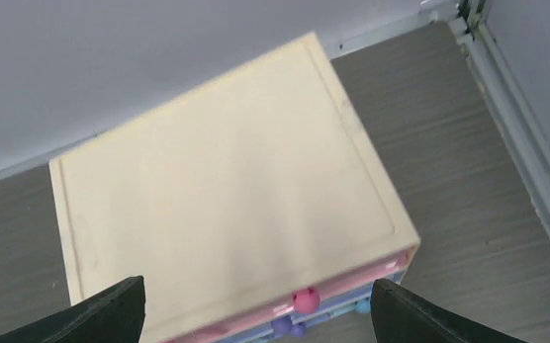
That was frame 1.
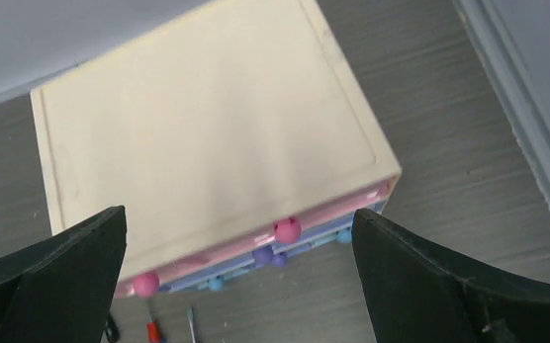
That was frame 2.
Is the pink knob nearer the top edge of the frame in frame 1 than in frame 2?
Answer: no
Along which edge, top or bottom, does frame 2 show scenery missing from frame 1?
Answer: bottom
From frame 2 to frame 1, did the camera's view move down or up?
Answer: up
